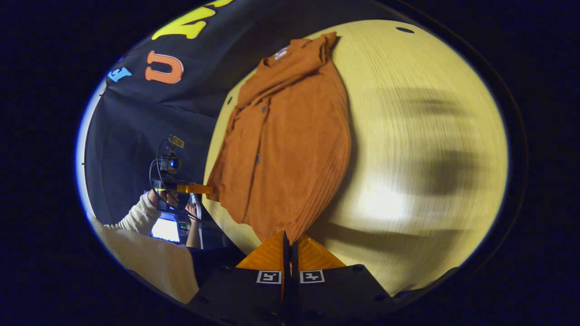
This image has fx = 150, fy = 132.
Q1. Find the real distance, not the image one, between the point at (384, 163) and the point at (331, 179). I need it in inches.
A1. 2.4 inches

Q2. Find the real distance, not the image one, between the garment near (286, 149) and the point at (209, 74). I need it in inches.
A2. 25.6 inches

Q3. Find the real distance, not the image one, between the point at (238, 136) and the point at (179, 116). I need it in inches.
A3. 25.1 inches

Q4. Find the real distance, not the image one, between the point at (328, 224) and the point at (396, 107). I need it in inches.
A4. 6.9 inches

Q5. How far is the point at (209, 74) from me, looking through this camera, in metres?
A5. 0.472 metres

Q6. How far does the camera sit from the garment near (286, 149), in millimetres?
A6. 220 millimetres

